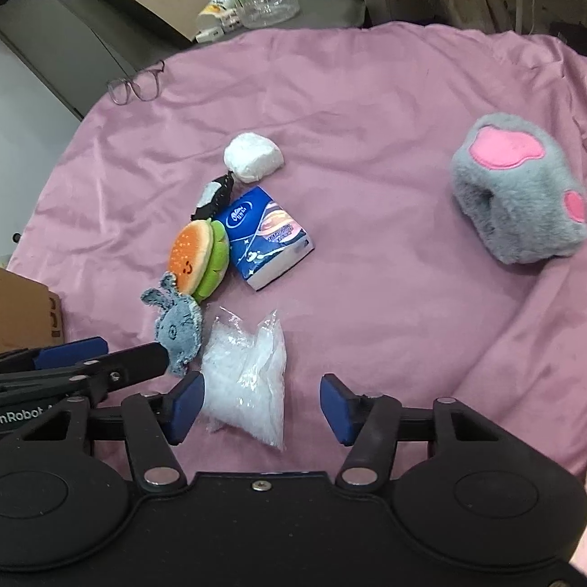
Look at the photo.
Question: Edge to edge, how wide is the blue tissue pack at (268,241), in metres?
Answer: Approx. 0.052 m.

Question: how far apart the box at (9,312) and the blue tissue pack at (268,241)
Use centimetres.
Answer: Approx. 25.0 cm.

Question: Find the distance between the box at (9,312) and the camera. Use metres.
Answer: Approx. 0.253 m.

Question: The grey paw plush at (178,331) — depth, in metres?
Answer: Approx. 0.219 m.

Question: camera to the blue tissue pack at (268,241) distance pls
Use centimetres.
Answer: Approx. 22.5 cm.

